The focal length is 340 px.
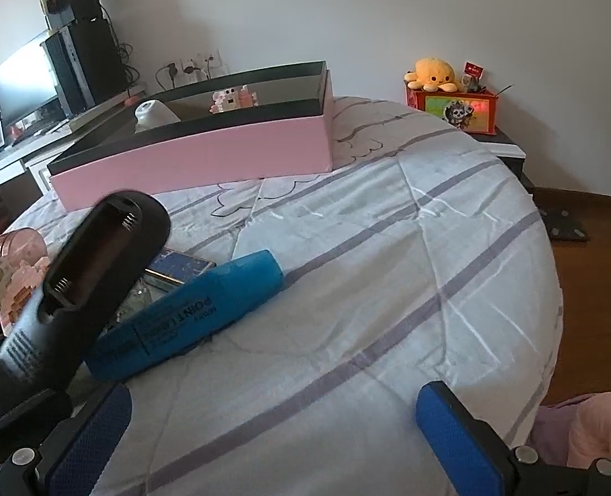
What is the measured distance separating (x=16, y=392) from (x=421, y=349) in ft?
0.521

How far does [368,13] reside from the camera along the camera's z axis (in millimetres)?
1029

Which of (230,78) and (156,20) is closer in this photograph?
(230,78)

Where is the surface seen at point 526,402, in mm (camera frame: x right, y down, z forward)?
(89, 57, 103)

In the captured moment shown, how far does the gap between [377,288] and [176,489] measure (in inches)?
4.47

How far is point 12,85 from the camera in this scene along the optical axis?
1036 mm

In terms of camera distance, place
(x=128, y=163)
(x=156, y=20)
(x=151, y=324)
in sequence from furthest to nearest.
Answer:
1. (x=156, y=20)
2. (x=128, y=163)
3. (x=151, y=324)

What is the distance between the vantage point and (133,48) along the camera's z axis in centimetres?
112.9

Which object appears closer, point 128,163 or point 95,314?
point 95,314

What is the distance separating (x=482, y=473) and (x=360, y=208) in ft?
0.524

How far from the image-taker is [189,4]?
1023 mm

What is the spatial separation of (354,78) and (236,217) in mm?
1198

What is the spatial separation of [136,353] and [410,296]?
0.119 metres

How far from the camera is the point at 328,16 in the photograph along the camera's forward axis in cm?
105.0

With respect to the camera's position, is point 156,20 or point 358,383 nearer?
point 358,383

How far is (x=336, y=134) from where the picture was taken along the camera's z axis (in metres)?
0.306

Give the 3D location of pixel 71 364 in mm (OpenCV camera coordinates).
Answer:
(-82, 39, 94)

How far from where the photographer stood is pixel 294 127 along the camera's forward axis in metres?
0.232

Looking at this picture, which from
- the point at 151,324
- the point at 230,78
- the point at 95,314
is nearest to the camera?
the point at 95,314

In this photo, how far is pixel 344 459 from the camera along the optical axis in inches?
3.56

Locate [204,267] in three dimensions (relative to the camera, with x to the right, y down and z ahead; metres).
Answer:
(-0.049, 0.009, 0.162)

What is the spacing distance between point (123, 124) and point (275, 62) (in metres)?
0.984

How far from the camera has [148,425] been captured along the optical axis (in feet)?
0.342
